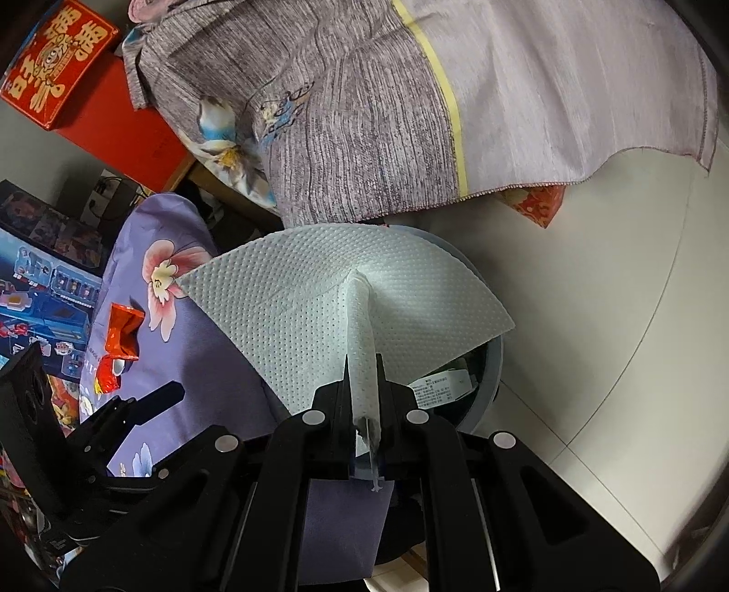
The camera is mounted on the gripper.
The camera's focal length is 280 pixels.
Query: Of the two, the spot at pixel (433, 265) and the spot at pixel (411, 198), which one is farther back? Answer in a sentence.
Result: Ranking the spot at pixel (433, 265) and the spot at pixel (411, 198) by depth, the farther comes out as the spot at pixel (411, 198).
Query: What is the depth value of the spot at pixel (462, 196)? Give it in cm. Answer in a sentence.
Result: The spot at pixel (462, 196) is at a depth of 28.1 cm.
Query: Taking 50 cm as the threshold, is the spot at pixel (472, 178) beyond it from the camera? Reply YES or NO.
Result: NO.
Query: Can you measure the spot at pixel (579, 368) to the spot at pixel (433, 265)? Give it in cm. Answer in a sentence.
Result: From the spot at pixel (579, 368) to the spot at pixel (433, 265) it is 57.9 cm.
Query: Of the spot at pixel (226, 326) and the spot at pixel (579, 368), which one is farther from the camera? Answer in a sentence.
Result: Between the spot at pixel (579, 368) and the spot at pixel (226, 326), the greater distance from the camera belongs to the spot at pixel (579, 368).
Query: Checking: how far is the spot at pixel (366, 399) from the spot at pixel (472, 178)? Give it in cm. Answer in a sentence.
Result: Going straight from the spot at pixel (366, 399) to the spot at pixel (472, 178) covers 27.1 cm.
